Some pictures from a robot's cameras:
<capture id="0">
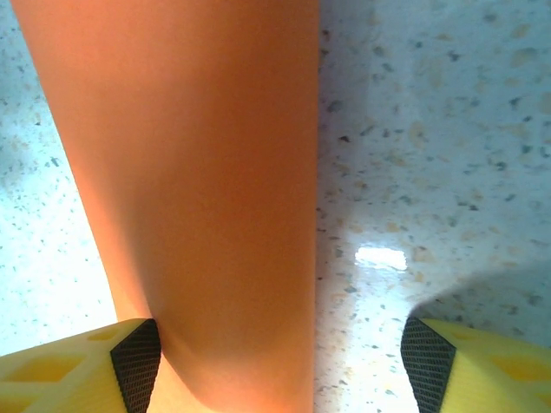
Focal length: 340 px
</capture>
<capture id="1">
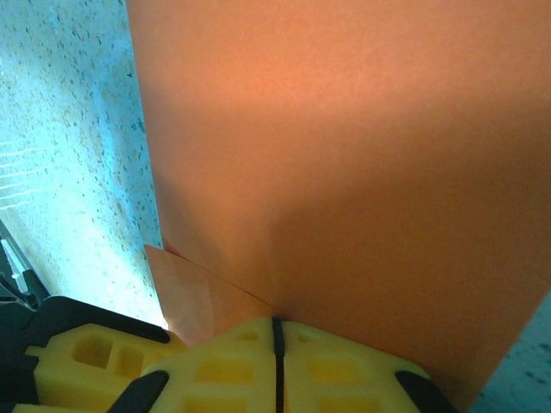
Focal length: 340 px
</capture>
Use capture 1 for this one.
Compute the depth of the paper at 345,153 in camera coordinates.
0.061 m.
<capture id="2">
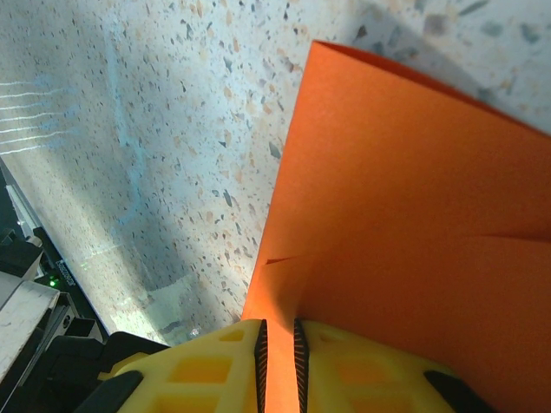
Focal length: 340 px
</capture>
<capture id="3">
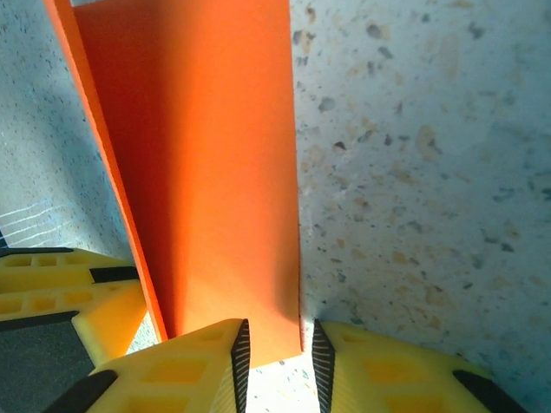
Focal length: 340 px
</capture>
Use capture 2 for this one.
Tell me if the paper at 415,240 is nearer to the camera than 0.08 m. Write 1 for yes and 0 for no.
1
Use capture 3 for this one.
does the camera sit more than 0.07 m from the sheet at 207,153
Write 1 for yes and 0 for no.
1
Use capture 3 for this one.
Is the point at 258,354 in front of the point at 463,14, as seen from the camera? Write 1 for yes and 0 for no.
0
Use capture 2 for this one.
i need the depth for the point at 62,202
0.286 m.
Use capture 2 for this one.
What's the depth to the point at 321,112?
0.061 m.
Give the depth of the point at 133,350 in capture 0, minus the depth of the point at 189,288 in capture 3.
-0.050 m.
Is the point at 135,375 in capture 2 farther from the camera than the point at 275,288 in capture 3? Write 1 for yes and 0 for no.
0
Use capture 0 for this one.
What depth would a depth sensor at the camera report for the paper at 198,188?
0.075 m.
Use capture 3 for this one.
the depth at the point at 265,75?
0.073 m.
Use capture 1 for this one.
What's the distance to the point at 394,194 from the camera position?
0.057 m.
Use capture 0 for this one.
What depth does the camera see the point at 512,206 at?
0.071 m.
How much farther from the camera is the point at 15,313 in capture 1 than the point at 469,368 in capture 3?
0.030 m.
